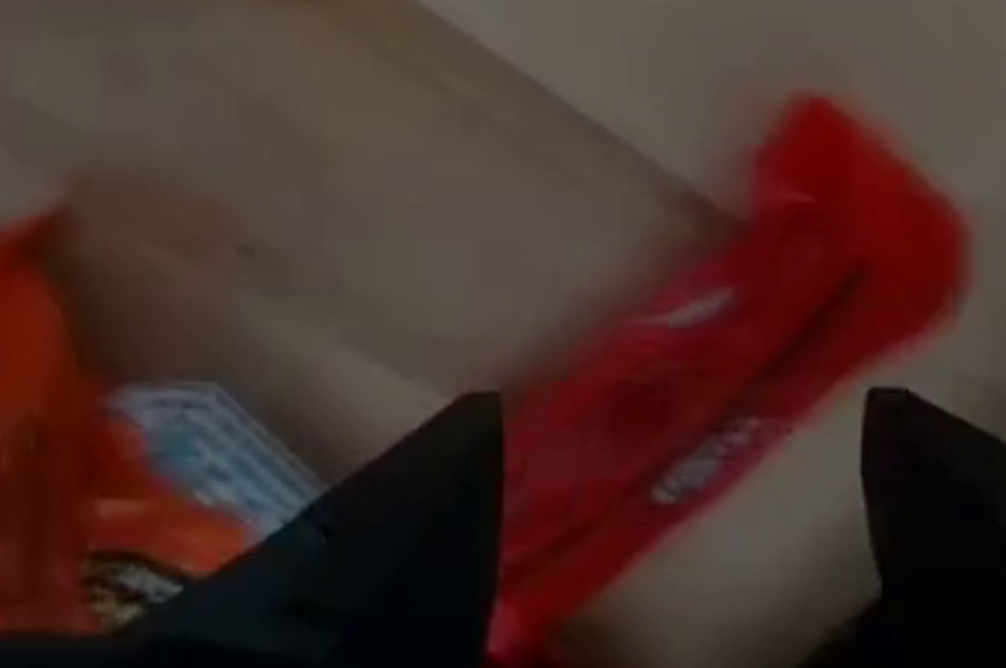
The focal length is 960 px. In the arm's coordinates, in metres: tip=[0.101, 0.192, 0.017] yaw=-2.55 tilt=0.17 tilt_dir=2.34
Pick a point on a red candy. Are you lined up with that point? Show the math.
Red candy: at (782, 323)
Spot straight below the gripper: (667, 349)
Gap right in the picture ≈ 0.014 m
Gap up in the picture ≈ 0.005 m
Picture right, in the arm's axes = (cos(yaw), sin(yaw)) = (cos(-2.55), sin(-2.55)) = (-0.830, -0.558)
Picture up, in the arm's axes = (-sin(yaw), cos(yaw)) = (0.558, -0.830)
Move = gap right * picture right + gap up * picture up = 0.014 * (-0.830, -0.558) + 0.005 * (0.558, -0.830) = (-0.009, -0.012) m
Target = tip + move = (0.101, 0.192) + (-0.009, -0.012) = (0.092, 0.180) m
Distance to move = sqrt((-0.009)^2 + (-0.012)^2) = 0.015 m
Lined up (within 0.02 m)? 0.015 < 0.02, so yes
